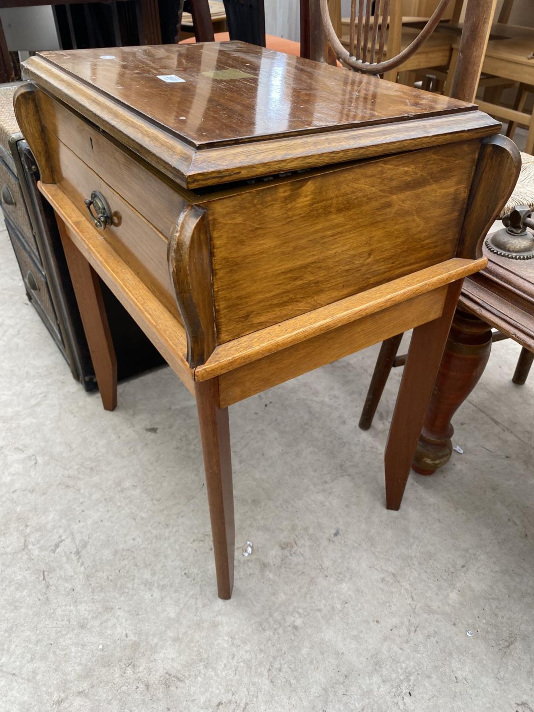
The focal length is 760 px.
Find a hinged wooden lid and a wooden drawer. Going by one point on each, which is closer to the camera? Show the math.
Hinged wooden lid: at (242, 109), depth ≈ 90.4 cm
Wooden drawer: at (123, 224), depth ≈ 102.3 cm
Compare the depths: 90.4 < 102.3
Closer to the camera: hinged wooden lid
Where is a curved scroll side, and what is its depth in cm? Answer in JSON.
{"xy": [193, 282], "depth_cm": 80.8}
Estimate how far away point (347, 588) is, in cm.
132.8
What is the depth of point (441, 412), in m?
1.39
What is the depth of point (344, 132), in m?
0.86
